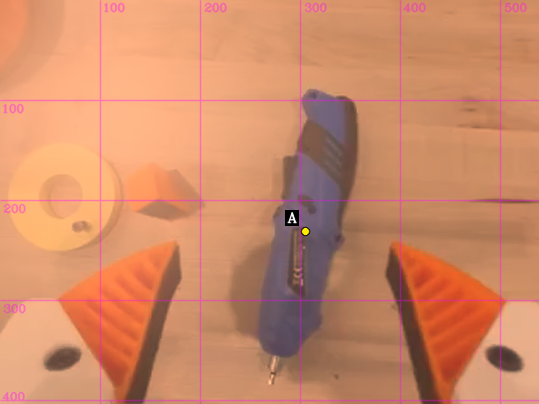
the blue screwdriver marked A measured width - 5.3 cm
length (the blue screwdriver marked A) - 20.0 cm
